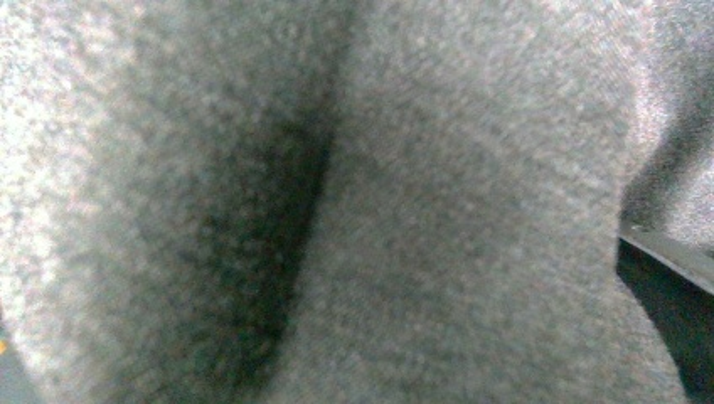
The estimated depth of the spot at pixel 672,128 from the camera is 12 cm.
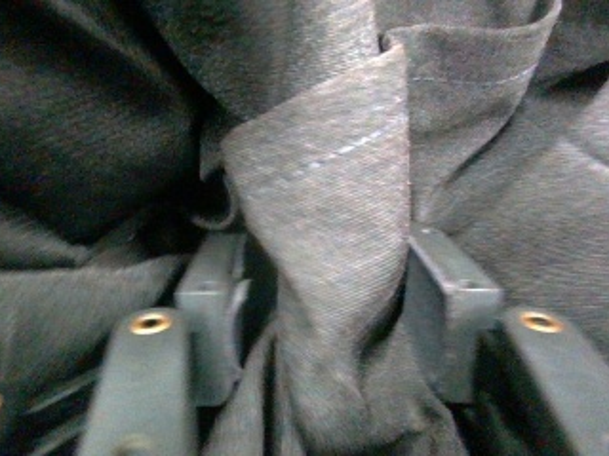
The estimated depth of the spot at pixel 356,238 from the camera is 9 cm.
